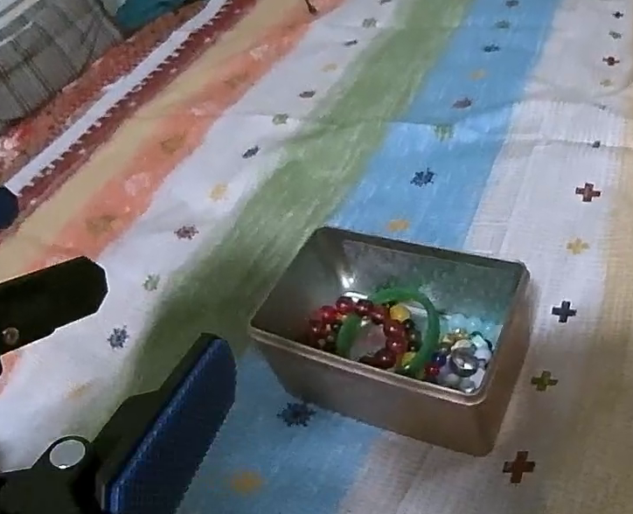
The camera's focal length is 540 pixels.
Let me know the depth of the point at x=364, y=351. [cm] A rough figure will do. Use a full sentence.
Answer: The point at x=364, y=351 has a depth from the camera of 35 cm.
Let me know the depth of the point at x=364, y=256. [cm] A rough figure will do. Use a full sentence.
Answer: The point at x=364, y=256 has a depth from the camera of 36 cm.
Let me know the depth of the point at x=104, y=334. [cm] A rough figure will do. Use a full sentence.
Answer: The point at x=104, y=334 has a depth from the camera of 44 cm.
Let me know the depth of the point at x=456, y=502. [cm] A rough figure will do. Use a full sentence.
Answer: The point at x=456, y=502 has a depth from the camera of 26 cm.
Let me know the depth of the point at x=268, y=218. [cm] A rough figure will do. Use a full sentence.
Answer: The point at x=268, y=218 has a depth from the camera of 47 cm.
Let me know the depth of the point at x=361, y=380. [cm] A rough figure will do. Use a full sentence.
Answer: The point at x=361, y=380 has a depth from the camera of 28 cm.
